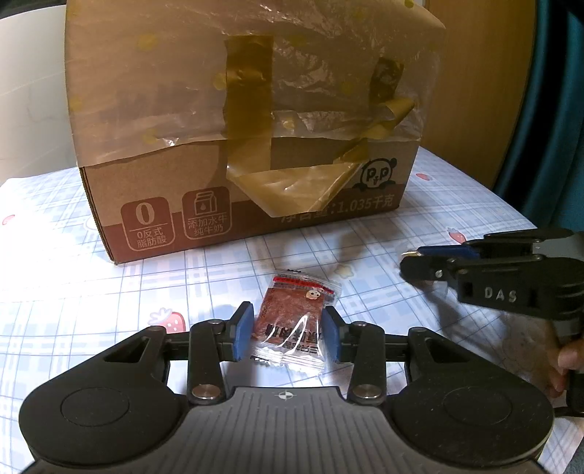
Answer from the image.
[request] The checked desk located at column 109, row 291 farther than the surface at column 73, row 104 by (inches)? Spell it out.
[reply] four inches
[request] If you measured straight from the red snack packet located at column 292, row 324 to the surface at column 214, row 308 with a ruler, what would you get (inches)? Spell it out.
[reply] three inches
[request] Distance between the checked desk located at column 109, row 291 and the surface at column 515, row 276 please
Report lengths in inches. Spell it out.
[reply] eleven inches
